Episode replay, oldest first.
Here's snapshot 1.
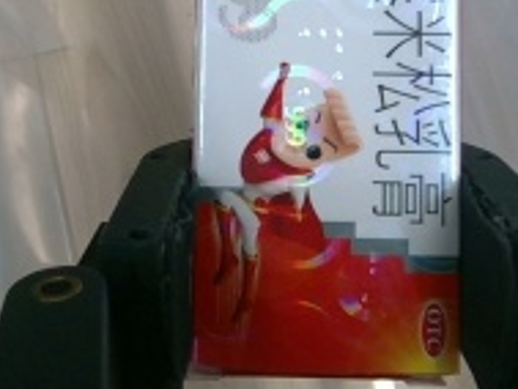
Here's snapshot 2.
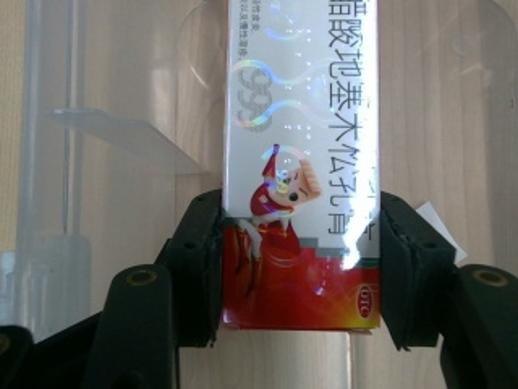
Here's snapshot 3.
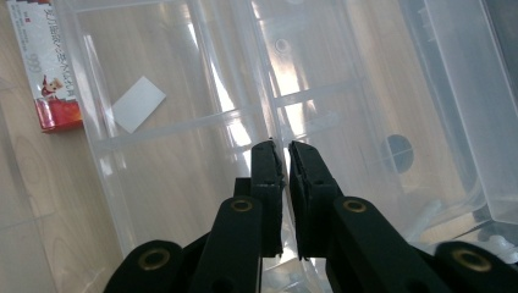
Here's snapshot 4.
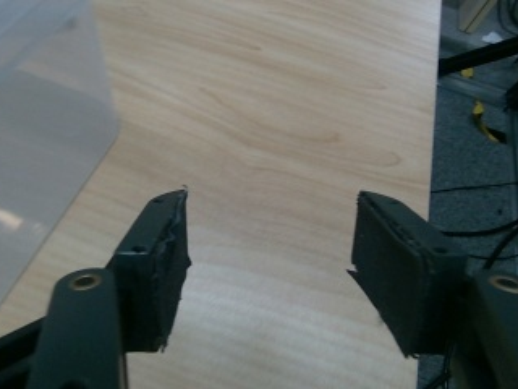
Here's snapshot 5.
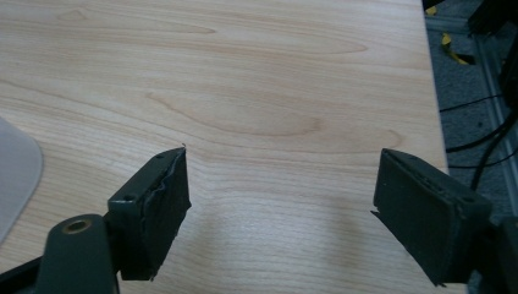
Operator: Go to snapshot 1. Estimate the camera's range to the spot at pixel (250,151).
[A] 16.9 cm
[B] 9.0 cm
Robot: B
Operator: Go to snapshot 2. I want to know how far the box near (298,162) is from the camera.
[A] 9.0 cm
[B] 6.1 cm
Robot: A
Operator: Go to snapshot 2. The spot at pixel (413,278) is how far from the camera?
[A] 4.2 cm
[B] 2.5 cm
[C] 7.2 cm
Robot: C
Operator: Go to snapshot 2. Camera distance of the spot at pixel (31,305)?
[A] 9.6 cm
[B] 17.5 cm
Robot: B
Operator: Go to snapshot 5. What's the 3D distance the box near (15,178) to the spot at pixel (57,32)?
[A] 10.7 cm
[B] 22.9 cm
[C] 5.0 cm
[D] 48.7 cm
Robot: A
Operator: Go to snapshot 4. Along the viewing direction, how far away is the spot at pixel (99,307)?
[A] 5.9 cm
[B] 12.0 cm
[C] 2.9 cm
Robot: A
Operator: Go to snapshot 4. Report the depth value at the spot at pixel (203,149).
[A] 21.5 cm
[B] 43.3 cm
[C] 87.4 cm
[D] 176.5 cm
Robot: A
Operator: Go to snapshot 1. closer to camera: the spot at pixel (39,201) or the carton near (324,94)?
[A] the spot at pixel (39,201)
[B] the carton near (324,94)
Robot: B
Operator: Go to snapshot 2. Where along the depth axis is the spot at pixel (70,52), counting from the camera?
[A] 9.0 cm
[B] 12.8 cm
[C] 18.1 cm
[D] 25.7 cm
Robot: C
